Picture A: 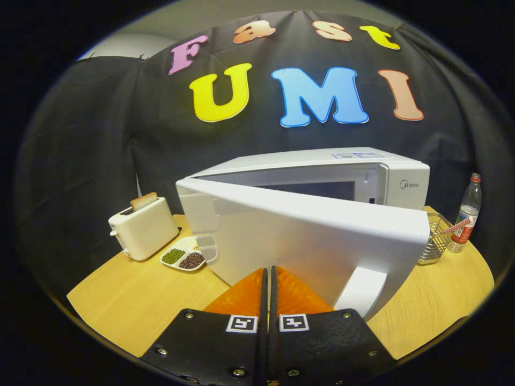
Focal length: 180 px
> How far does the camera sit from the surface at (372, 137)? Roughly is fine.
about 525 mm
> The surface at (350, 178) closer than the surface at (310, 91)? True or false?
true
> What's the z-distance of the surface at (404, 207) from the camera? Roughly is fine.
about 172 mm
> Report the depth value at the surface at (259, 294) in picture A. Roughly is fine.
about 98 mm
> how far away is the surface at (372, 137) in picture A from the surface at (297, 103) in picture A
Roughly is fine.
about 321 mm
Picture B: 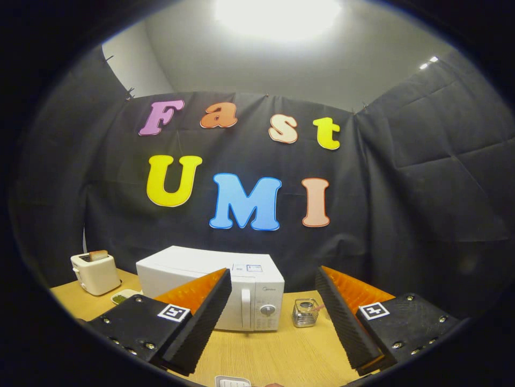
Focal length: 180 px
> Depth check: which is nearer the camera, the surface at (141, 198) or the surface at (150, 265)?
the surface at (150, 265)
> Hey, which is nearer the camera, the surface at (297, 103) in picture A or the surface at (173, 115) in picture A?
the surface at (297, 103) in picture A
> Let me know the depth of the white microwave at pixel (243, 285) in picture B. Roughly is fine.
about 355 mm
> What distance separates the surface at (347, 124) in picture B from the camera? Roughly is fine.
about 1034 mm
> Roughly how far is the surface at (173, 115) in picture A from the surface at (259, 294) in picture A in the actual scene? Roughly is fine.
about 914 mm
